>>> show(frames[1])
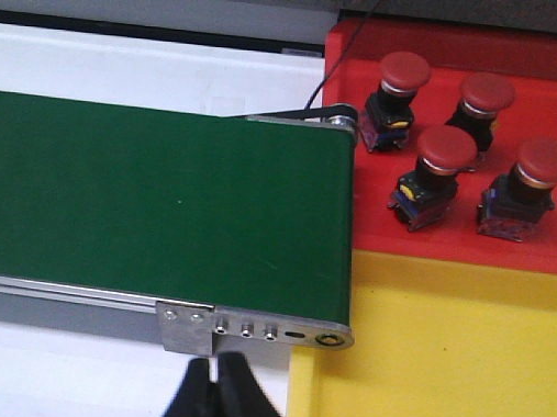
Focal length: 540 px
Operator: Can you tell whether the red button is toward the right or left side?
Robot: right
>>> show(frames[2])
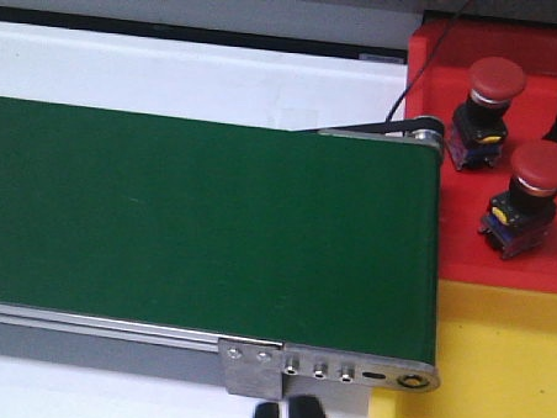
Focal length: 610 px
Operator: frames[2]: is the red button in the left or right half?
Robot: right
